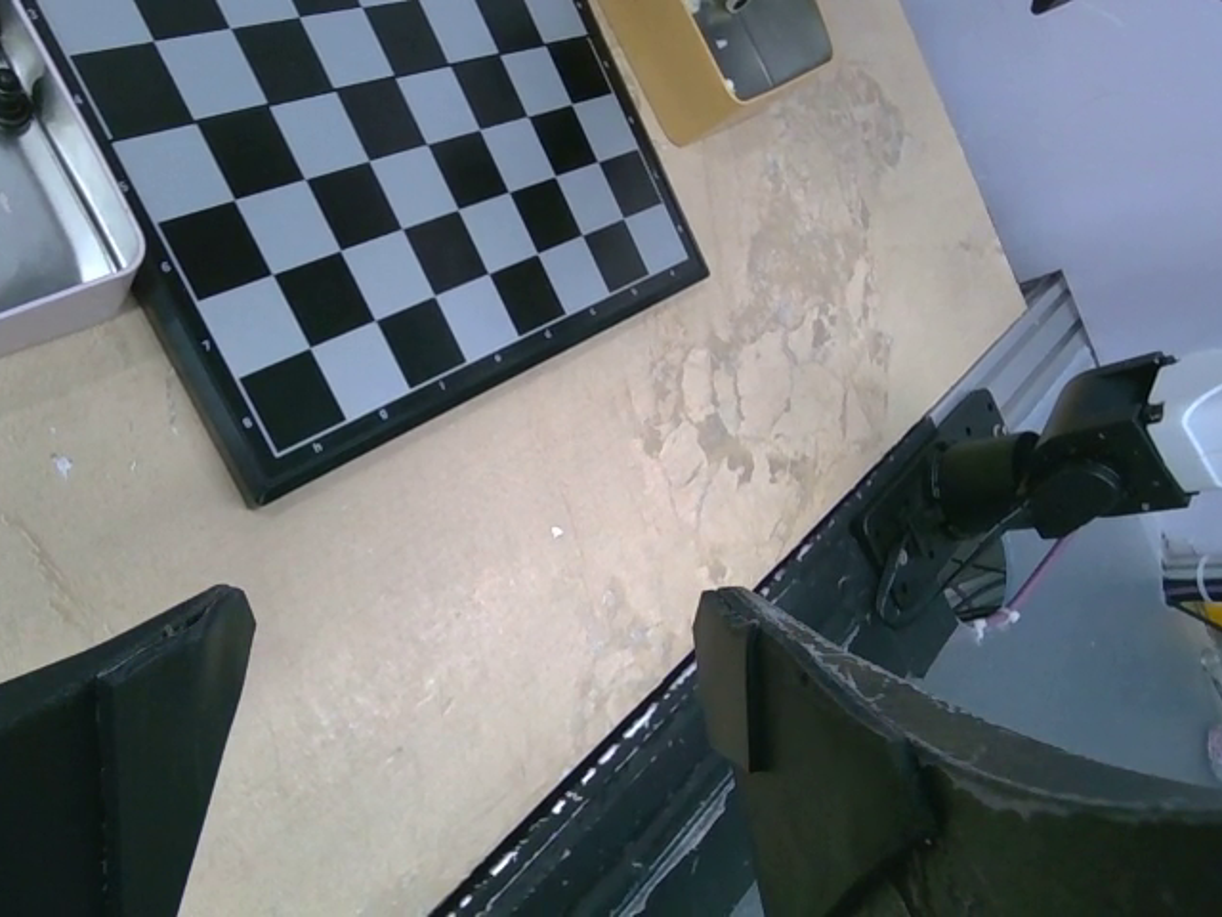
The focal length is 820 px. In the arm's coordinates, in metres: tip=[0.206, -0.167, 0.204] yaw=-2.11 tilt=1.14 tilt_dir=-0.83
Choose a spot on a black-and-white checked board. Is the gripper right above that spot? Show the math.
Black-and-white checked board: pixel (380, 153)
Going straight down, the gripper lands at: (229, 628)
Offset right in the image ≈ 0.040 m
Offset up in the image ≈ 0.201 m
Image right, in the arm's axes = (cos(yaw), sin(yaw)) = (cos(-2.11), sin(-2.11)) = (-0.513, -0.858)
Image up, in the arm's axes = (-sin(yaw), cos(yaw)) = (0.858, -0.513)
Move = offset right × image right + offset up × image up = 0.040 × (-0.513, -0.858) + 0.201 × (0.858, -0.513) = (0.152, -0.137) m
Target = tip + move = (0.206, -0.167) + (0.152, -0.137) = (0.358, -0.304) m
Length of the move = √(0.152² + (-0.137)²) = 0.205 m
Lined up (within 0.02 m)? 0.205 ≥ 0.02, so no
